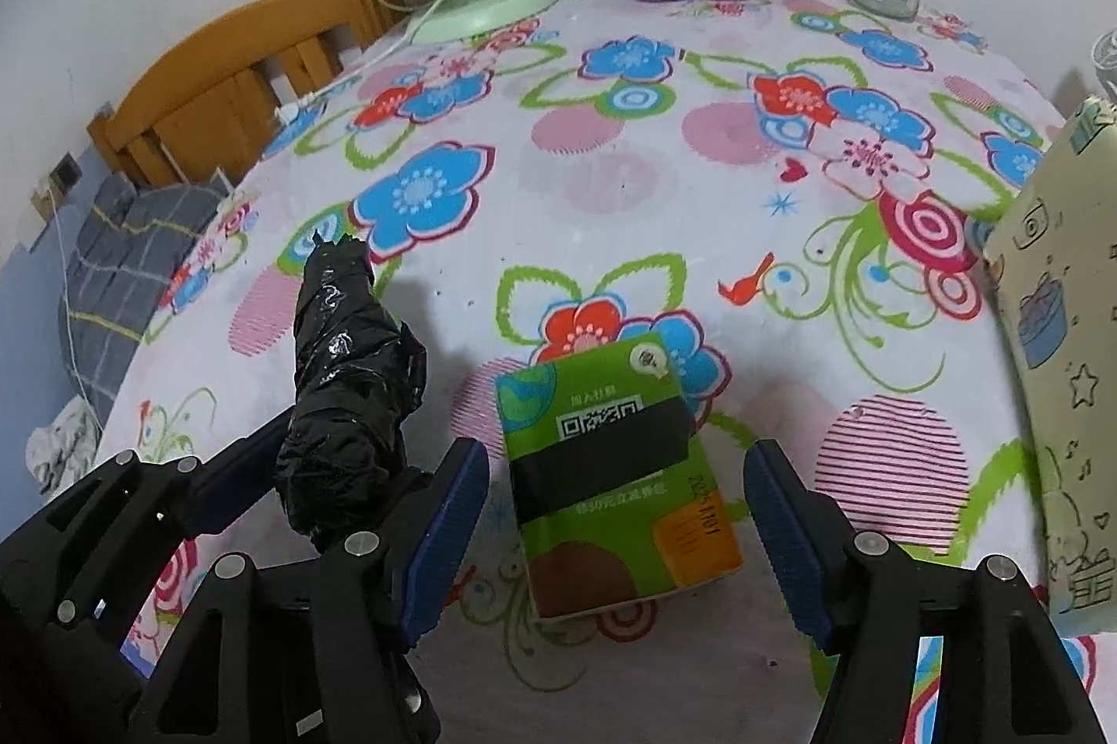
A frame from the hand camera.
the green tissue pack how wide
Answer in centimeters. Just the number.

5.0

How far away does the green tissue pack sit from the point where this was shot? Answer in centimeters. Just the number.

11.0

